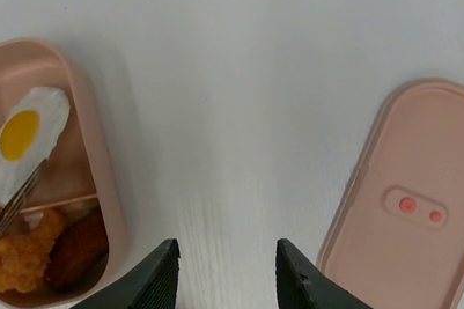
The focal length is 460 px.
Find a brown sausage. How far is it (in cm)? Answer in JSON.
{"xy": [81, 245], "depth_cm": 33.0}
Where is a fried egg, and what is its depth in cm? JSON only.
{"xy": [35, 122], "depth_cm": 33.8}
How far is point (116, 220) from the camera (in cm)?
33.0
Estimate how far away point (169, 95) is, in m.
0.347
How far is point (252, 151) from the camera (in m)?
0.341
